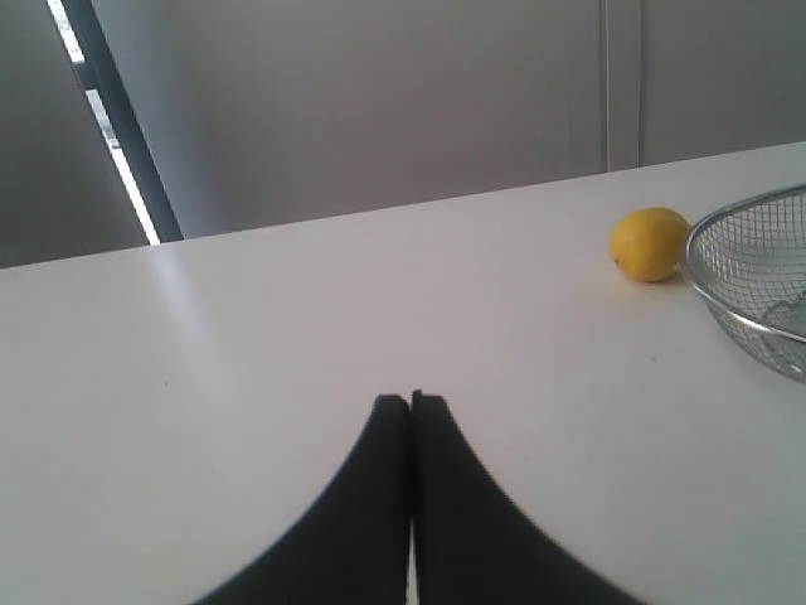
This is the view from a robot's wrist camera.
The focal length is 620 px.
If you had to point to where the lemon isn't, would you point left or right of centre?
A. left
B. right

A

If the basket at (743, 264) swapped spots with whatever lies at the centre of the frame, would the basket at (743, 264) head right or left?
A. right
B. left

B

